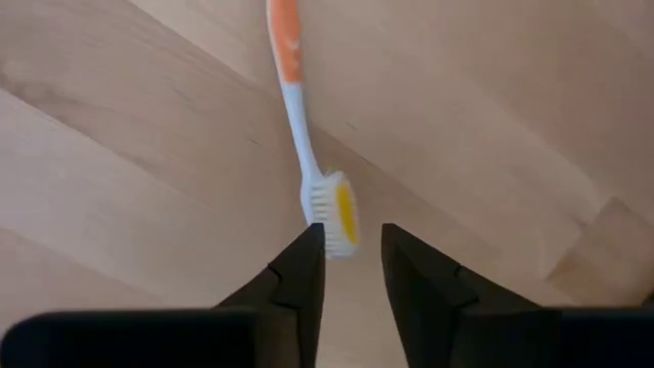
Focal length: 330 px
Query: Tell me if pixel x=347, y=49 is nearer to the camera than 70 millimeters. Reply YES or NO.
Result: NO
Query: Checking: how far is pixel x=311, y=56 from my camera right now? Measure in mm. Roughly is fine.
Result: It's roughly 115 millimeters from the lens.
Query: what depth is pixel x=109, y=283 at
Measure in mm. Roughly is fine.
Result: Depth: 126 millimeters.
Query: Say the depth of pixel x=144, y=273. Measure in mm. Roughly is fine.
Result: Roughly 127 millimeters from the viewpoint.
